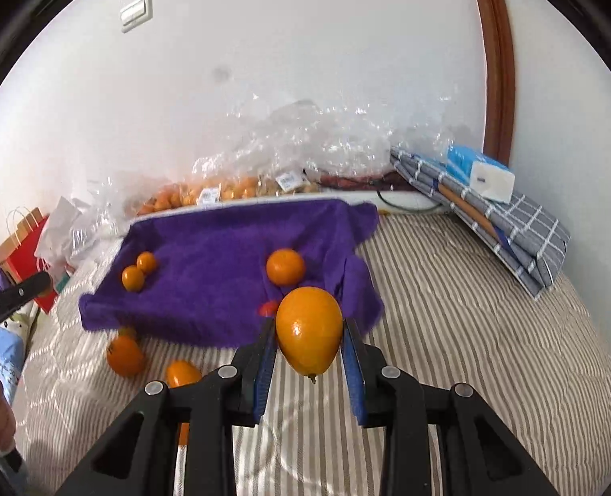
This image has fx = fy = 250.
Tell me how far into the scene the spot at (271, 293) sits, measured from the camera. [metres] 0.249 meters
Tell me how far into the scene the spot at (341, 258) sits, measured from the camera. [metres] 0.248 meters
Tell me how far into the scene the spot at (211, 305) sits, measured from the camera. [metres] 0.249 meters
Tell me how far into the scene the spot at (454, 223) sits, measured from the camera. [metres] 0.337 meters
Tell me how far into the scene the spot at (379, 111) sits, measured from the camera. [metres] 0.436 meters
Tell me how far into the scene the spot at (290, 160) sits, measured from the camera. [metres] 0.419 meters
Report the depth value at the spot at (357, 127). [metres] 0.408 meters
